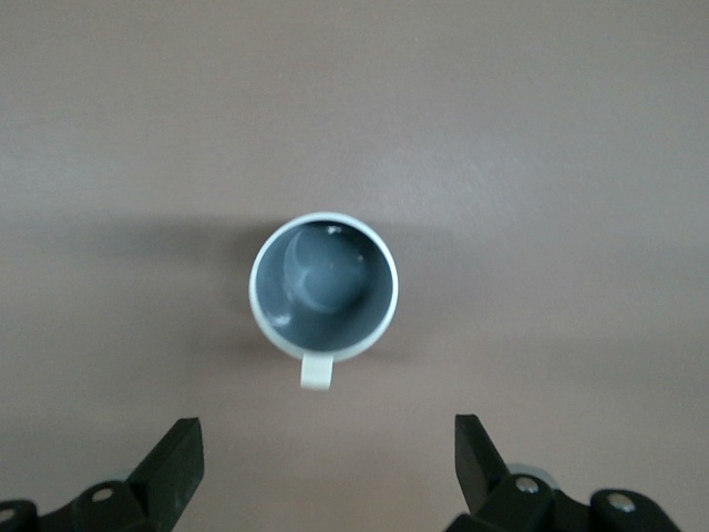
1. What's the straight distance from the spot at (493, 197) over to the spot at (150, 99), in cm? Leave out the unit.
27.2
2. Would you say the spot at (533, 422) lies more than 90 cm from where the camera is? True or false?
False
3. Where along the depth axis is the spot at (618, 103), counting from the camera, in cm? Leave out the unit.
32.5
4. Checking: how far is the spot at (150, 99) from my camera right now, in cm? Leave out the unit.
32.0
